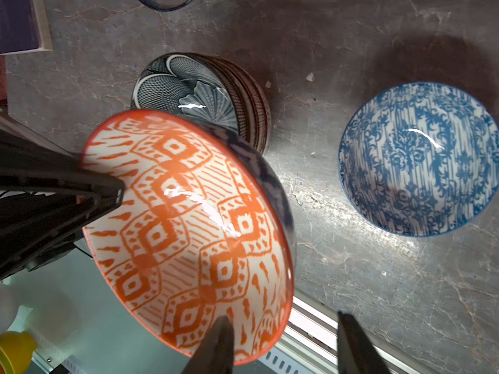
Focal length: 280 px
depth of the blue-white scroll-patterned bowl seen at [420, 149]
Options: 115 cm | 26 cm | 55 cm | 242 cm
26 cm
Left or right: which way must the jaws travel to line up with the blue-white scroll-patterned bowl seen at [420, 149]?
Options: left | right
right
